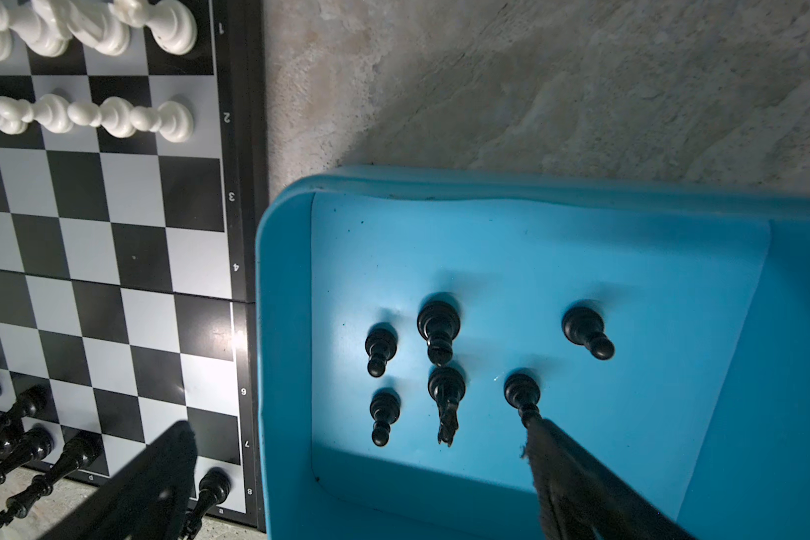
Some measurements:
**Question:** In a left-right mirrored copy of this photo, which side shows the blue tray at (694,266), left or right?
**Answer:** left

**Question:** Turn this picture through a half turn: is the black pawn at (582,323) then on the left or right of it?
**Answer:** left

**Question:** If a box is put right beside the white pawn at (169,119) on its left-hand side in the picture, is it horizontally closer to the black pawn at (582,323) than the white pawn at (169,119) is?
**Answer:** no

**Question:** If you stood in front of the camera looking at it, would the white pawn at (169,119) be on your left?
**Answer:** no

